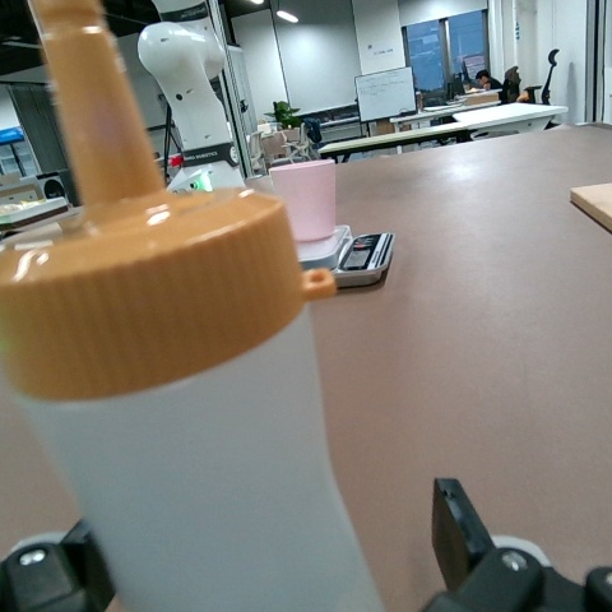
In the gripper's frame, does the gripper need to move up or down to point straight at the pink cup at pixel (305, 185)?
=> It's up in the gripper's frame.
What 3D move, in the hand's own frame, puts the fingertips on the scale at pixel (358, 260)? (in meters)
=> Shift 0.048 meters to the right, 0.068 meters up and 0.366 meters forward.
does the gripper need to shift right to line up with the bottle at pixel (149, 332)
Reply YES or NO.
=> NO
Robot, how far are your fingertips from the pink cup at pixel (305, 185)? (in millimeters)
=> 415 millimeters.
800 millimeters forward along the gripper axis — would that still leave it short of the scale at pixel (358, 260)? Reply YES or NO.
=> NO
